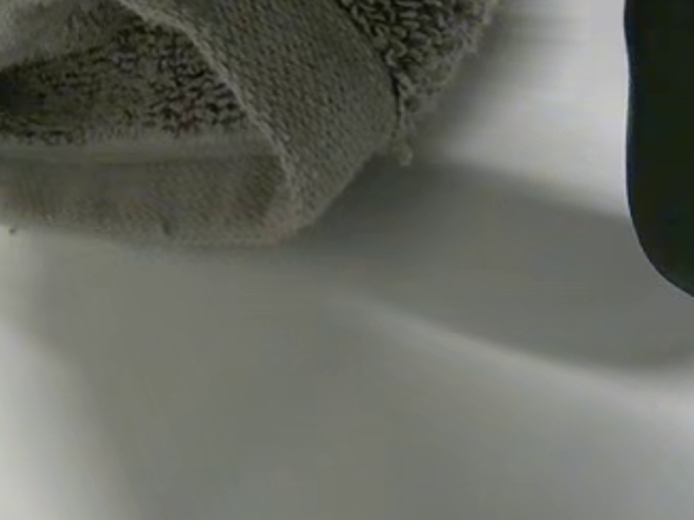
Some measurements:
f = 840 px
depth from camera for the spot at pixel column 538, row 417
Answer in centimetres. About 17.2 centimetres
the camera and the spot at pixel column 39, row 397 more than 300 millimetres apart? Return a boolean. False
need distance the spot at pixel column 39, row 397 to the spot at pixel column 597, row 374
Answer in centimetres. About 12.7 centimetres
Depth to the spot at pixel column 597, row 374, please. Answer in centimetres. About 17.5 centimetres
